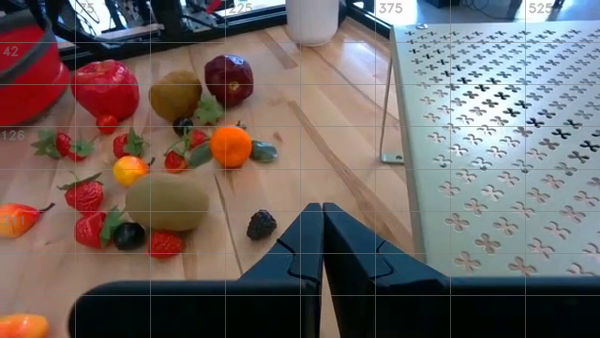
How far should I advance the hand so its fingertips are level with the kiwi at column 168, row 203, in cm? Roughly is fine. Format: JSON {"value_cm": 14}
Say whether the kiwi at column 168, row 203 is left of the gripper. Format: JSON {"value": true}
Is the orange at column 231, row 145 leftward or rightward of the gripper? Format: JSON {"value": "left"}
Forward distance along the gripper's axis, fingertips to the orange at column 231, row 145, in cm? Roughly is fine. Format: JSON {"value_cm": 21}
